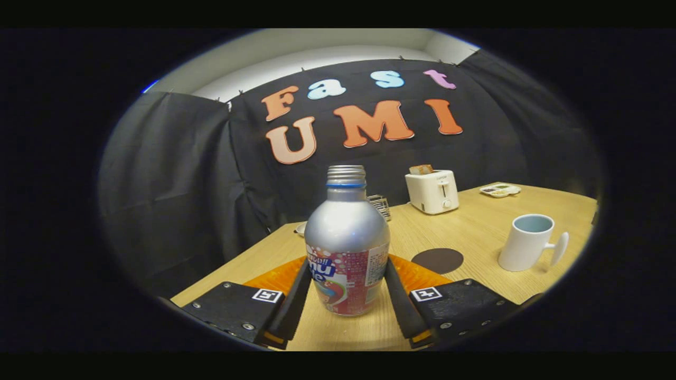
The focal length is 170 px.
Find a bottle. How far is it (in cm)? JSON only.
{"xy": [346, 228], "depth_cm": 10.3}
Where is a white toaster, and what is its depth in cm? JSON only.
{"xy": [433, 190], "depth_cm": 45.7}
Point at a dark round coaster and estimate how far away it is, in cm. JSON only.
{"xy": [442, 260], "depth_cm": 25.5}
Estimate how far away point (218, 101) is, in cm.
72.8
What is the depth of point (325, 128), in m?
0.78
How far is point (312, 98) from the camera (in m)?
0.76
